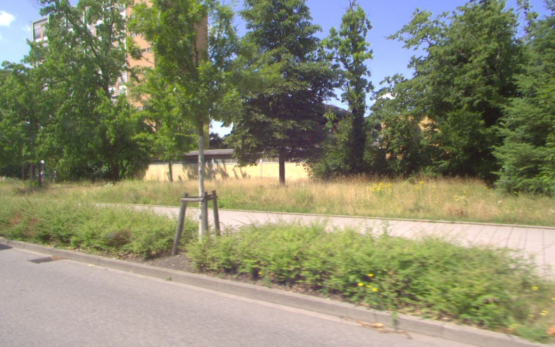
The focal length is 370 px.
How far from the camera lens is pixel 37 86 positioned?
26032 millimetres

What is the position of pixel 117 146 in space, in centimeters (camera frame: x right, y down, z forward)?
(-1276, -206, 3075)

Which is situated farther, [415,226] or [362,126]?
[362,126]

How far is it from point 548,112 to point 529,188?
2562 mm

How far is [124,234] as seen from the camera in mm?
7468

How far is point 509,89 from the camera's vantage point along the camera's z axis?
19.1 meters

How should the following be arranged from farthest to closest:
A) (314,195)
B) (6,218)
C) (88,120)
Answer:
(88,120), (314,195), (6,218)

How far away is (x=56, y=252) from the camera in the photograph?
791cm

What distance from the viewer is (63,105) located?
29.9 m

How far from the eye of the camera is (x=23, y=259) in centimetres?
762

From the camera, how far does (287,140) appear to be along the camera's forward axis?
18.3m

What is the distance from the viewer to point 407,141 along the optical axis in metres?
23.5

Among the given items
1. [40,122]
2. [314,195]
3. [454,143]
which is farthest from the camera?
[40,122]

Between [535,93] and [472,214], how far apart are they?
590 cm

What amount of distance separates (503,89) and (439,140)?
12.9 ft

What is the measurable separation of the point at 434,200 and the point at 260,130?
30.9 ft

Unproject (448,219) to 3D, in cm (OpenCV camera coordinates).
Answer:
(456, 118, 970)

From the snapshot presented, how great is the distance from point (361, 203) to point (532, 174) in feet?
19.6

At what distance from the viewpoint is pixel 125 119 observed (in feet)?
81.0

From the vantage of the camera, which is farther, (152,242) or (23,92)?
(23,92)

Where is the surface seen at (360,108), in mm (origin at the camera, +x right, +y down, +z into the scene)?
(5214, -3888, 23016)

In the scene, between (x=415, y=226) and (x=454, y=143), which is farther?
(x=454, y=143)

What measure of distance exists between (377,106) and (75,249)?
18.4m
